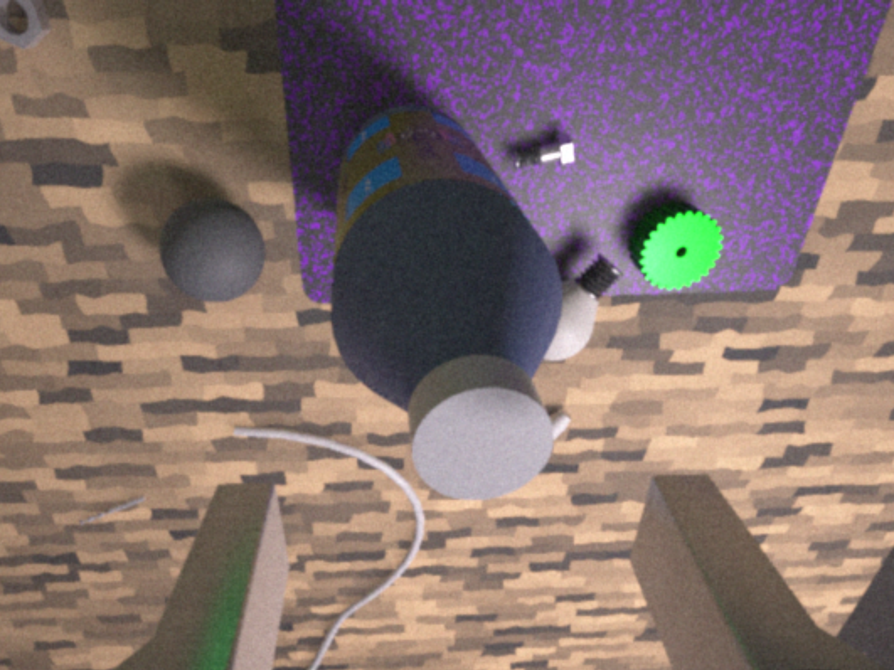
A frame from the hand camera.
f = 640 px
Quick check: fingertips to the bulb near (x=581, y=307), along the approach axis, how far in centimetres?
around 20.0 centimetres
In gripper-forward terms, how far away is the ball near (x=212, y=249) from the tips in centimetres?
around 17.9 centimetres
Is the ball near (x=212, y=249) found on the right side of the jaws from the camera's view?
no
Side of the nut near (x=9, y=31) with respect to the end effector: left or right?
left
